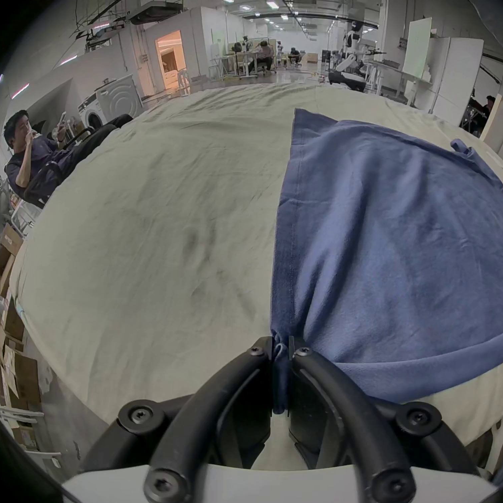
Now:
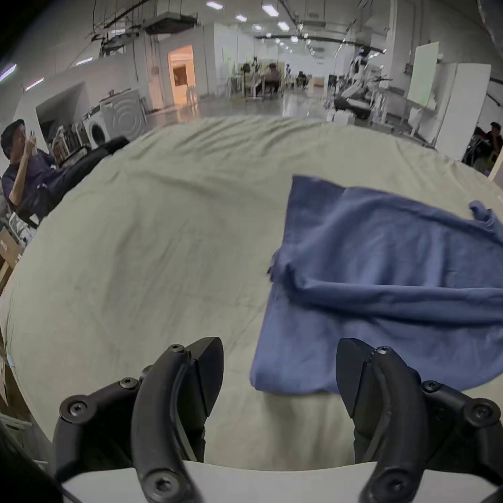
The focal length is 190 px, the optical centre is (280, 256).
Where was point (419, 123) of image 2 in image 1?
[414, 95]
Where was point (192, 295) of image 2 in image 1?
[224, 174]
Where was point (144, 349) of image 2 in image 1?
[180, 213]
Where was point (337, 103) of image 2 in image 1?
[331, 77]
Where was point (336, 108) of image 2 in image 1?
[331, 81]
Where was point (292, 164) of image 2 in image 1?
[293, 109]
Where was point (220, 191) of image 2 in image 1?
[237, 124]
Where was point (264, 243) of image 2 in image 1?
[278, 145]
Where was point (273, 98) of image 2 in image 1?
[267, 75]
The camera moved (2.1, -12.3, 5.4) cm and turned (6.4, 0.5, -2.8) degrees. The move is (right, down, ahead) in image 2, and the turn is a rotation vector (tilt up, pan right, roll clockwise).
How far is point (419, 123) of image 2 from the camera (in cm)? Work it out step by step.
Same point in image 1: (414, 95)
Lens distortion: too large to triangulate
Estimated depth ~ 253.3 cm
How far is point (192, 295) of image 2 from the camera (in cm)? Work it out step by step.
Same point in image 1: (224, 174)
Lens distortion: too large to triangulate
Estimated depth ~ 17.8 cm
